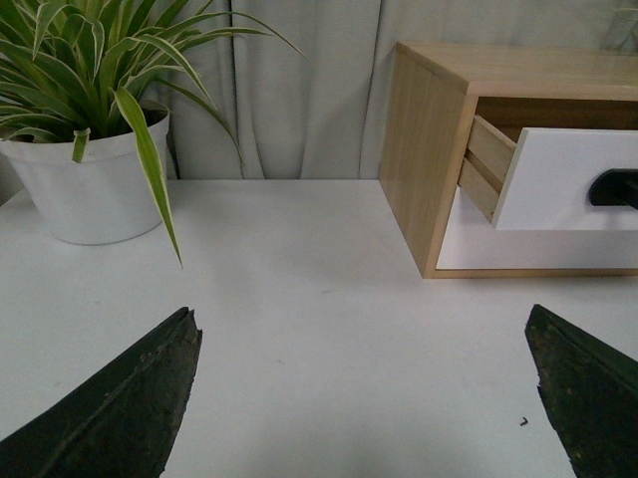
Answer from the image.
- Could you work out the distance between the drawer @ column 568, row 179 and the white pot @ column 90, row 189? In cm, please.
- 44.9 centimeters
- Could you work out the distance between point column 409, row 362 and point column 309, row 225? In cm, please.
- 24.9 centimeters
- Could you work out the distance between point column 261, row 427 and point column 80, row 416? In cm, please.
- 24.9 centimeters
